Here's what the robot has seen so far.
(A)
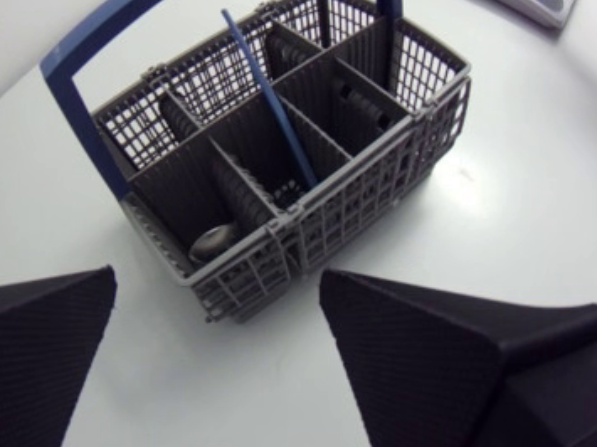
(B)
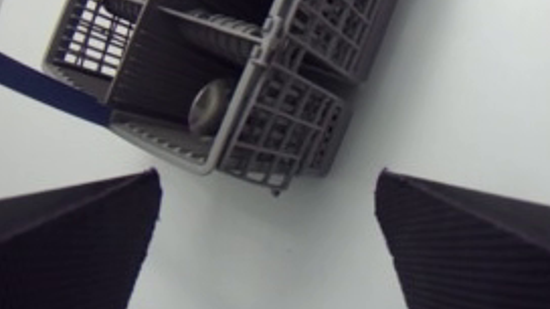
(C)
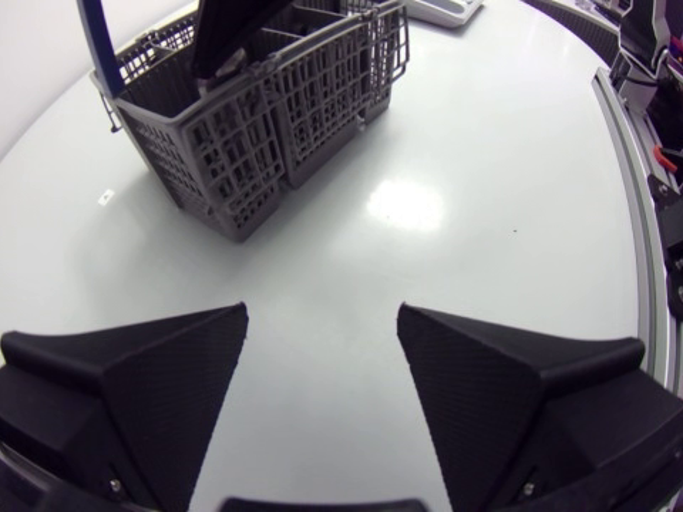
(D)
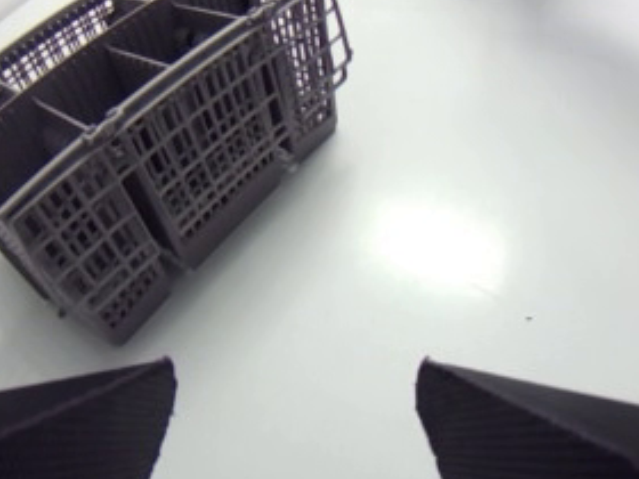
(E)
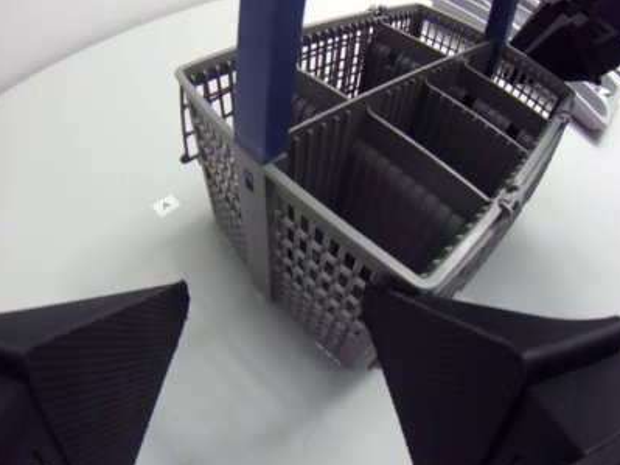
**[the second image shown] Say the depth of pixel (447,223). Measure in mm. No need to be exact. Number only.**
75

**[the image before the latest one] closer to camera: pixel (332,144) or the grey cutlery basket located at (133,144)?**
grey cutlery basket located at (133,144)

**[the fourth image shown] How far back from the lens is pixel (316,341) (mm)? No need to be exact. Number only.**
256

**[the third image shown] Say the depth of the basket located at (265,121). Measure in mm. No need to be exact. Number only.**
179

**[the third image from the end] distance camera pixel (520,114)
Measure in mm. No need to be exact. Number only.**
303

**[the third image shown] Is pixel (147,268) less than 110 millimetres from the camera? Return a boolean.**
false

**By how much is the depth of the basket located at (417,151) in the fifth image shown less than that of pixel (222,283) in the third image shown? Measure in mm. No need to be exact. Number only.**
64

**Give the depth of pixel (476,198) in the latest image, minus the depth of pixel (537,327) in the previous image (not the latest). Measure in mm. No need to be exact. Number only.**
-104

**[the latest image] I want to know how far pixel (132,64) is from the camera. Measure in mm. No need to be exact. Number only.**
367

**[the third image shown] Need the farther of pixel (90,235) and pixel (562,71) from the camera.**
pixel (562,71)

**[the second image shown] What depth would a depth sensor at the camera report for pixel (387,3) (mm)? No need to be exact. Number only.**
253

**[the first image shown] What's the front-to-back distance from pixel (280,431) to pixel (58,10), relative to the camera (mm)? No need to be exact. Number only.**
207

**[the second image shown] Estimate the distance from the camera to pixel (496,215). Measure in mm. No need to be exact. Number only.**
62

